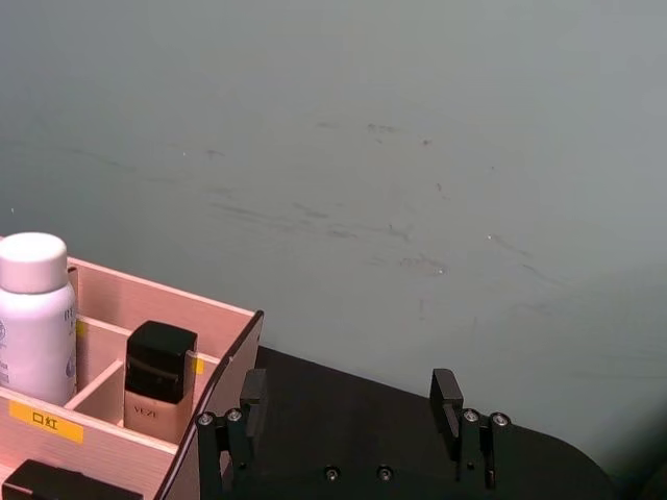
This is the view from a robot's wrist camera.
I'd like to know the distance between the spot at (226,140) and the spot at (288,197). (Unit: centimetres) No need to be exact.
about 9 cm
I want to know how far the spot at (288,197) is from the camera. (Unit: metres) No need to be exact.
about 0.46 m
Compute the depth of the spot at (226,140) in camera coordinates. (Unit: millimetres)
about 453 mm
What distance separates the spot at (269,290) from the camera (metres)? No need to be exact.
about 0.50 m
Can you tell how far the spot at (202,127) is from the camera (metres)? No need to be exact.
about 0.45 m
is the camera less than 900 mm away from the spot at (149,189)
yes
